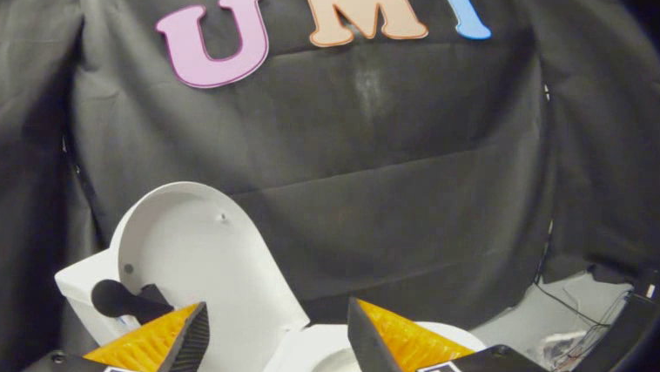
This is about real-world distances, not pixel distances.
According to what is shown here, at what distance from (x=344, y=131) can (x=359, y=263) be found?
0.394 meters

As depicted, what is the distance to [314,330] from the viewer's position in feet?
1.552

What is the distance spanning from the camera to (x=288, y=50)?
62.5 centimetres

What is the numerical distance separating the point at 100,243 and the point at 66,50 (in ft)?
2.219

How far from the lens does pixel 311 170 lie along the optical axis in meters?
0.697

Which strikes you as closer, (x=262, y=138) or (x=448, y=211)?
(x=262, y=138)

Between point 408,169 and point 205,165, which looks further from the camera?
point 408,169

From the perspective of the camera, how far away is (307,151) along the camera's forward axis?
2.262 ft

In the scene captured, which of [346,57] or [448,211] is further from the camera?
[448,211]

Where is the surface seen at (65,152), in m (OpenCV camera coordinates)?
(-0.712, -0.121, 0.527)

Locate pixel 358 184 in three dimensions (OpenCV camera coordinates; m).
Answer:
(0.072, -0.005, 0.720)

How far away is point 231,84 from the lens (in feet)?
2.074

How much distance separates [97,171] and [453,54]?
1.068 meters

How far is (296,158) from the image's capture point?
0.688 metres

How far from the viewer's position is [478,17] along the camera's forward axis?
2.186ft

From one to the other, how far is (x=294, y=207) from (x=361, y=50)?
1.627 feet

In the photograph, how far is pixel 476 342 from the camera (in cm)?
34.4

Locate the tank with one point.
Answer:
[80,290]
